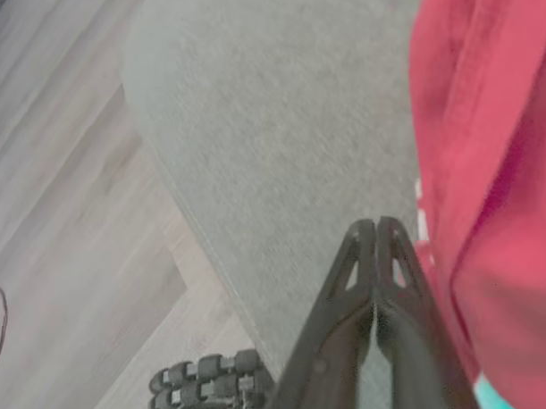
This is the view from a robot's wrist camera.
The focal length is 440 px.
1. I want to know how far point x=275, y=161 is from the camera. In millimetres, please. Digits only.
203
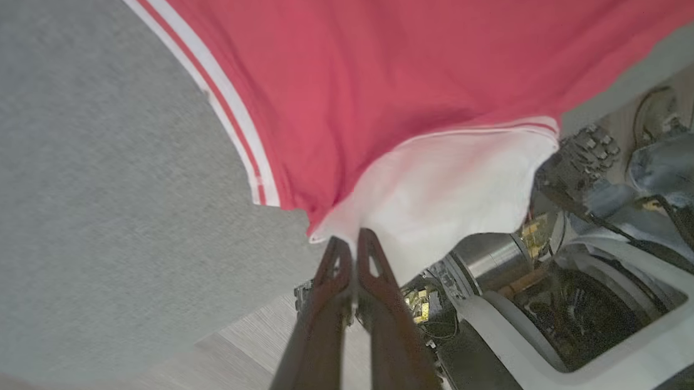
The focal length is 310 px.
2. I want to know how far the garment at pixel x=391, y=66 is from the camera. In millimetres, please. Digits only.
169
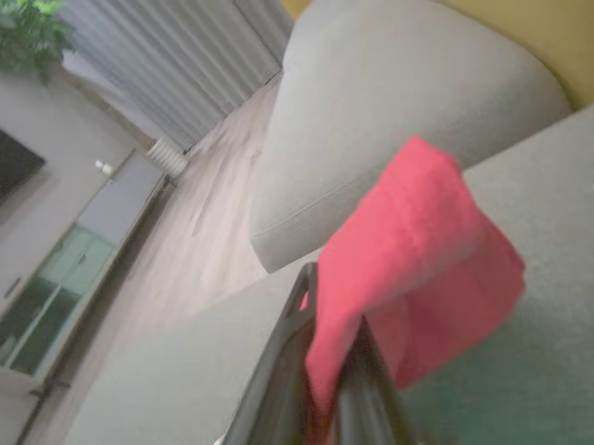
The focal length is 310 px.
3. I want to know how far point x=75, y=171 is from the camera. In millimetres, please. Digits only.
2720
